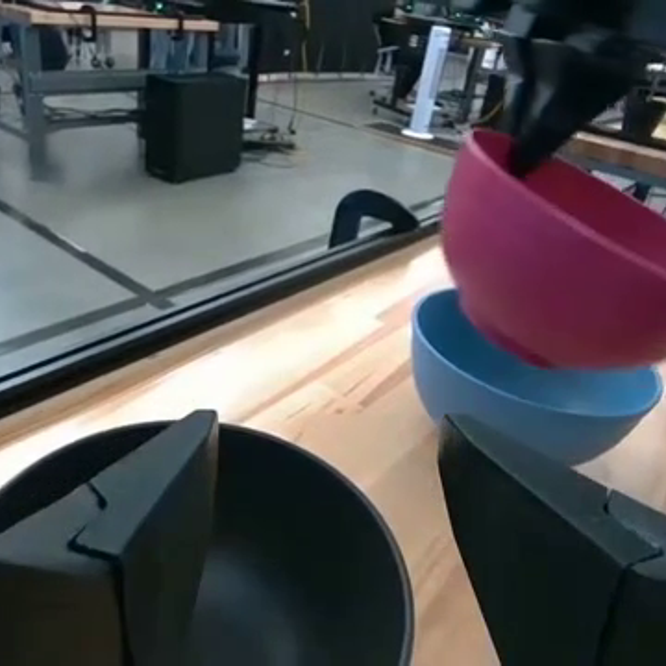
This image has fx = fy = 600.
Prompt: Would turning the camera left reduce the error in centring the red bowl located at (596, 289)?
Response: no

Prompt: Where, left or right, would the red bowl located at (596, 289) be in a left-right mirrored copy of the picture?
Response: left

